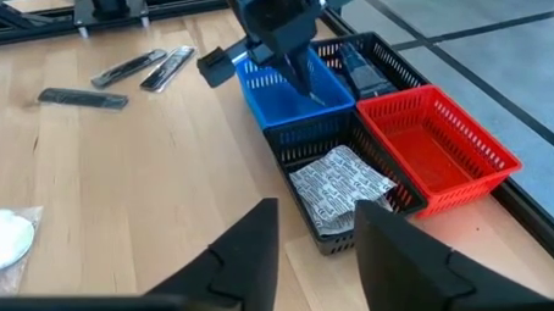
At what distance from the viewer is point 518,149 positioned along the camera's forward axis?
1.640 meters

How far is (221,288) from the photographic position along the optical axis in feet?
0.199

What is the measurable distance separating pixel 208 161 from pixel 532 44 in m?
2.470

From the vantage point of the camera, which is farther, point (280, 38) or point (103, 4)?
point (103, 4)

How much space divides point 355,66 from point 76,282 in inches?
16.12

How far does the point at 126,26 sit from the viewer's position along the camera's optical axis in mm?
717

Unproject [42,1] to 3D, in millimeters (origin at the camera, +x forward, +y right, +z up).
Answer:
(764, -455, 298)

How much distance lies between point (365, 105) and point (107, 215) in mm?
310

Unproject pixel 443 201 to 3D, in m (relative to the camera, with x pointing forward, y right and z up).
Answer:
(0.383, 0.163, -0.045)

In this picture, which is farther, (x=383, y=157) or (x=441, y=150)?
(x=441, y=150)

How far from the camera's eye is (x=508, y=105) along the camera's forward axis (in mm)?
1857

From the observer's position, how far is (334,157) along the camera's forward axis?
0.444m

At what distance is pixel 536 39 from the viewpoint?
7.531 ft

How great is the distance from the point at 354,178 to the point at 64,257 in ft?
0.978

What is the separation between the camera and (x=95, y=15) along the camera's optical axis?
70.1 centimetres

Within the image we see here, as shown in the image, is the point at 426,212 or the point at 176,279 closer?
the point at 176,279

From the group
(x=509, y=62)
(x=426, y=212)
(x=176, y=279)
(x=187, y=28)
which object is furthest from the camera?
(x=509, y=62)

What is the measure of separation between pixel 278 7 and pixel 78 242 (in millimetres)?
301

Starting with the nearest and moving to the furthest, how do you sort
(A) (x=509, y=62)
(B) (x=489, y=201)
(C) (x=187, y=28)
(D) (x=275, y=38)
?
(D) (x=275, y=38)
(B) (x=489, y=201)
(C) (x=187, y=28)
(A) (x=509, y=62)

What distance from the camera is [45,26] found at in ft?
2.226

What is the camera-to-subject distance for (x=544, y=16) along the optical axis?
2511 millimetres

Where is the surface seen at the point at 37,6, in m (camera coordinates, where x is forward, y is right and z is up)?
(0.750, -0.456, 0.283)

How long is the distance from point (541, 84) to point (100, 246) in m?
2.239
